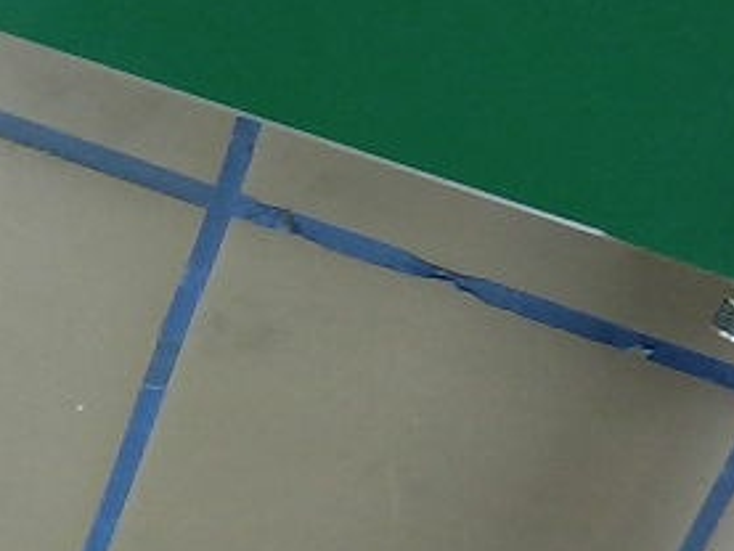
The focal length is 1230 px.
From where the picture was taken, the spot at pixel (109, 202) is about 0.472 metres away.
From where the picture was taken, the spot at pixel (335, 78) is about 0.391 metres away.
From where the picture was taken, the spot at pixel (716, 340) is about 0.508 metres away.
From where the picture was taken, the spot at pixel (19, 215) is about 0.471 metres away.
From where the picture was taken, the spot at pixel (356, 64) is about 0.390 metres away.
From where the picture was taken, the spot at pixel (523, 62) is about 0.394 metres away.
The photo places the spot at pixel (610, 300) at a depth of 0.500 metres.
